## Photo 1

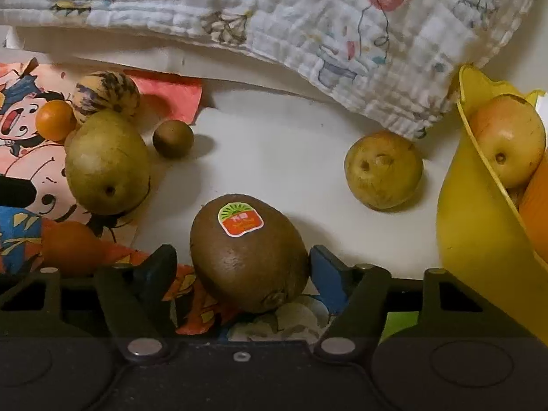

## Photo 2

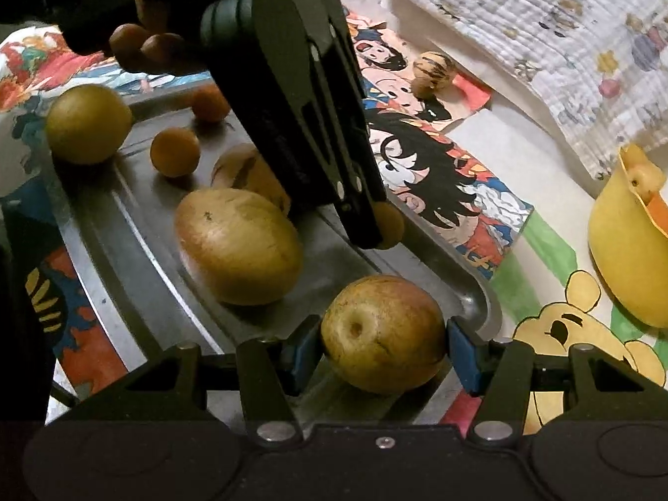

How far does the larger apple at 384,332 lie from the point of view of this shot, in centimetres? approx. 11.9 centimeters
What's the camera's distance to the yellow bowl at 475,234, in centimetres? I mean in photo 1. approx. 13.3 centimeters
